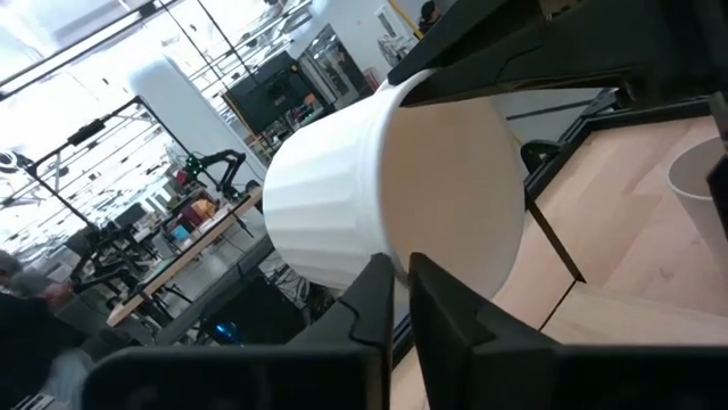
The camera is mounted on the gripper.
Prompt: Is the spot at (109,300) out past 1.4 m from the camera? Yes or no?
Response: Yes.

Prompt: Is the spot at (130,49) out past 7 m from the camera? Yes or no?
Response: No.

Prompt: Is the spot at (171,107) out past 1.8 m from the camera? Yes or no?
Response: Yes.

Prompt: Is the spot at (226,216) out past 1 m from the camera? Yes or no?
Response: Yes.

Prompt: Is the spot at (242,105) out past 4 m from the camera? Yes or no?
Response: No.

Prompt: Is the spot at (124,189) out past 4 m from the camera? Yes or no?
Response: No.

